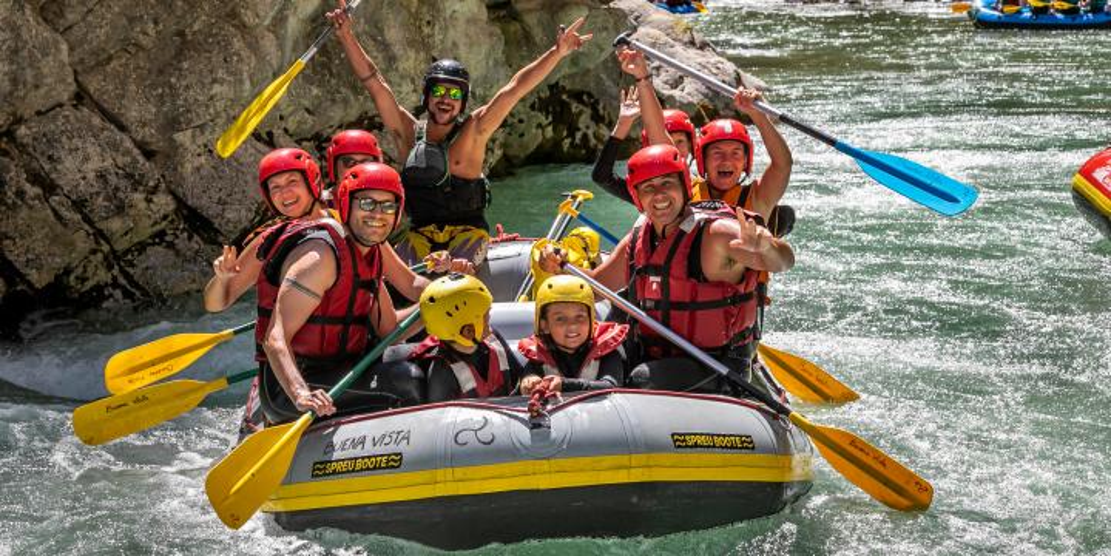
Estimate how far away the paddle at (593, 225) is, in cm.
776.0
